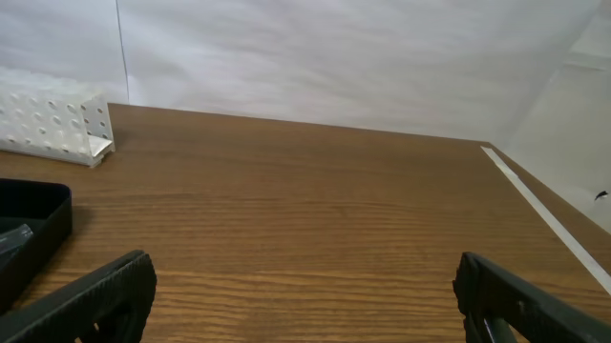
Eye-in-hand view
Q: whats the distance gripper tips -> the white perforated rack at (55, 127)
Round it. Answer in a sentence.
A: The distance from the fingertips to the white perforated rack is 0.43 metres.
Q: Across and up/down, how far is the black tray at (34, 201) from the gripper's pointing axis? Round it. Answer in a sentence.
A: In the tool frame, pointing the fingers straight at the black tray at (34, 201) calls for a shift of 0.27 metres to the left and 0.09 metres down.
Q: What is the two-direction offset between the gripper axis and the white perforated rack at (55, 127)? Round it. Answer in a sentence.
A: The sideways and vertical offset from the gripper's axis to the white perforated rack at (55, 127) is 0.31 metres to the left and 0.06 metres down.
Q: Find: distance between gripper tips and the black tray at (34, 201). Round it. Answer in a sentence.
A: The Euclidean distance from the gripper fingertips to the black tray is 0.33 metres.
